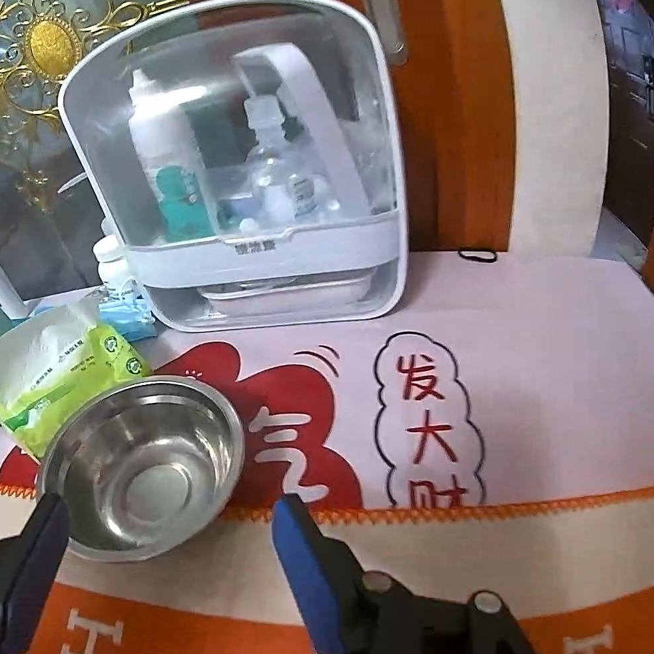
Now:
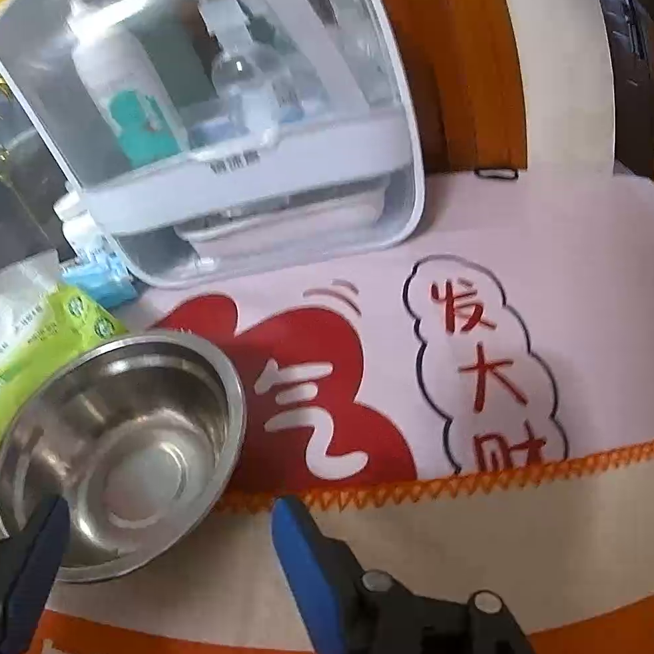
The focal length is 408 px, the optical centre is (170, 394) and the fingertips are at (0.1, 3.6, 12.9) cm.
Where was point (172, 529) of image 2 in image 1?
[181, 530]
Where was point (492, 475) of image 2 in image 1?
[419, 511]
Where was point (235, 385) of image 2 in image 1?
[237, 427]
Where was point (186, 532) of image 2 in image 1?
[195, 533]
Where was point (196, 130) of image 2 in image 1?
[224, 202]
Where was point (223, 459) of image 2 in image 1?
[226, 481]
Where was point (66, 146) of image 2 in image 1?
[114, 202]
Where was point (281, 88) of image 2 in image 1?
[300, 187]
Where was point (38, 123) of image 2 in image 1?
[92, 177]
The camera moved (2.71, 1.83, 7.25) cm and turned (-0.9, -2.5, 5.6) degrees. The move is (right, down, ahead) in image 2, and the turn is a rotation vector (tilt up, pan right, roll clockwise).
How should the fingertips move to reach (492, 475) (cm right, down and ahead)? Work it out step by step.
Match in image 1: (419, 511)
Lens distortion: too large to triangulate
Depth ≈ 15.0 cm
Right of the camera ≈ 15.7 cm
Down from the camera ≈ 4.0 cm
From the fingertips = (right, down, depth) - fingertips = (15.7, 4.0, 15.0) - (0.1, 3.6, 12.9) = (15.6, 0.4, 2.1) cm
Would closing now pinch that exact spot? no
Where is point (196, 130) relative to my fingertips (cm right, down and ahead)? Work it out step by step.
Match in image 1: (224, 202)
Lens distortion: too large to triangulate
Depth ≈ 25.2 cm
Right of the camera ≈ 1.9 cm
Down from the camera ≈ -19.2 cm
From the fingertips = (right, down, depth) - fingertips = (1.9, -19.2, 25.2) - (0.1, 3.6, 12.9) = (1.8, -22.8, 12.3) cm
Would closing now pinch that exact spot? no
